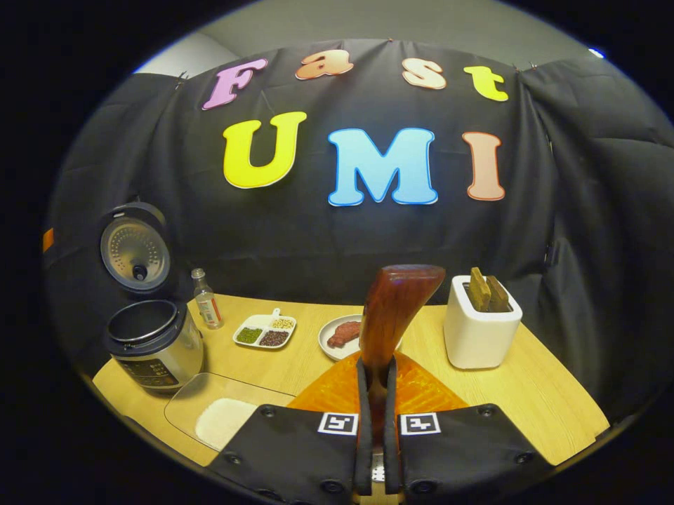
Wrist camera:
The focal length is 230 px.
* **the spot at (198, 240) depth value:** 0.802 m
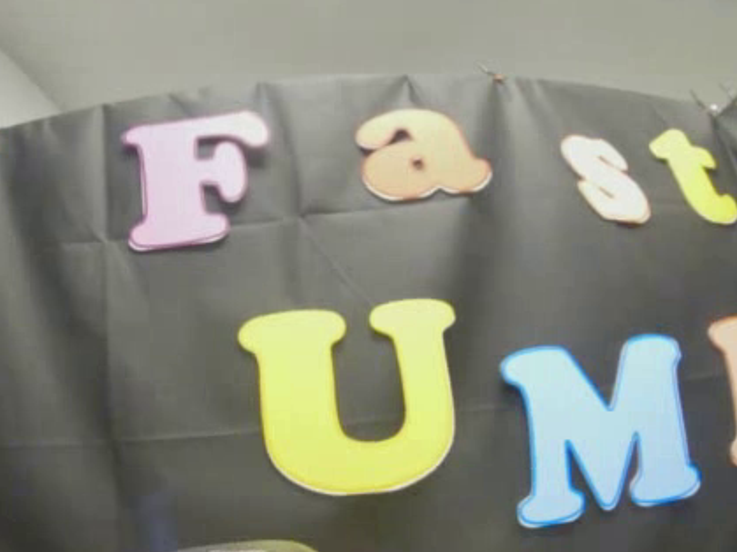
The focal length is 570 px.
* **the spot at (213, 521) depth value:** 0.754 m
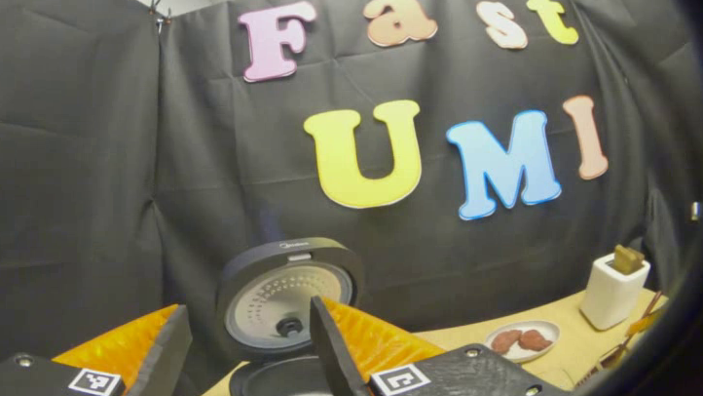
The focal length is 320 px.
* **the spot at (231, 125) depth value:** 0.933 m
